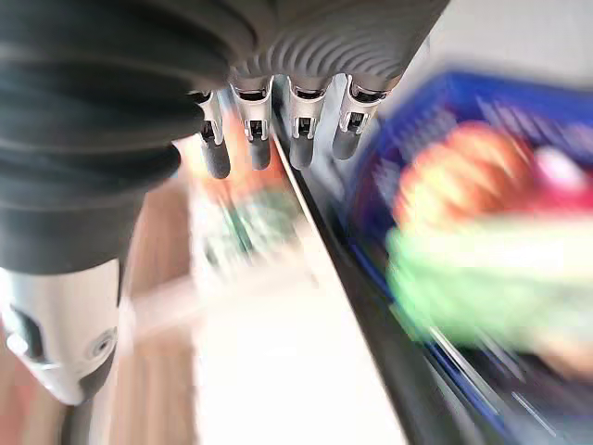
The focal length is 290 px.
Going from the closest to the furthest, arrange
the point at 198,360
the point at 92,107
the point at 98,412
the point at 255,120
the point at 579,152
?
the point at 92,107 < the point at 255,120 < the point at 579,152 < the point at 98,412 < the point at 198,360

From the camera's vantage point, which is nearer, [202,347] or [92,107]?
[92,107]

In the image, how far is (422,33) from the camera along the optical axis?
0.249 ft

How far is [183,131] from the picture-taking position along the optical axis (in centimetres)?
6.4

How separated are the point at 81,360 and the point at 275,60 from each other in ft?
0.300

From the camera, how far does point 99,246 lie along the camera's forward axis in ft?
0.204

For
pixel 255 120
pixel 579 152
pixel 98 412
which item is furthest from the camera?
pixel 98 412

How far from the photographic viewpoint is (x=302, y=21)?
6.5 cm

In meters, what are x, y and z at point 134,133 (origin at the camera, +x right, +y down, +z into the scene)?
(-0.027, -0.018, 0.053)

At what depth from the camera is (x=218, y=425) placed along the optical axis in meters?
0.508

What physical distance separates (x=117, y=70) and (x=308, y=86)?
10.1 cm

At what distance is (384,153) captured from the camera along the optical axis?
1.743 ft

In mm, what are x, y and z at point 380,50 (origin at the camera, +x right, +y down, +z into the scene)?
(27, -50, 80)

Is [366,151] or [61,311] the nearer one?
[61,311]

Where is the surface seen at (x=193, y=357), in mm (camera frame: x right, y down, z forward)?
(-176, 240, 582)

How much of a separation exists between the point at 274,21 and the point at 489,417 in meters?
0.452

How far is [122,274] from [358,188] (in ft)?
1.728

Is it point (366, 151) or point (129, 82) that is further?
point (366, 151)

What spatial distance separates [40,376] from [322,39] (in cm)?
10.7

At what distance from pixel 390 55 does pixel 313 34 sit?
1.05 inches

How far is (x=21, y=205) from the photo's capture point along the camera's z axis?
1.98 inches

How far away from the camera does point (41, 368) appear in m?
0.068

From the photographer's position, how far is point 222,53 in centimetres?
6.2
